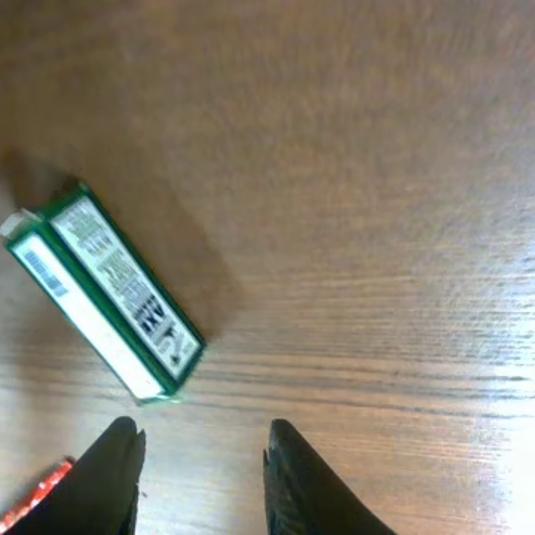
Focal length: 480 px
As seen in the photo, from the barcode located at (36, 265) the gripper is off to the right.
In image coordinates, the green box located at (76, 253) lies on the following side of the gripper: left.
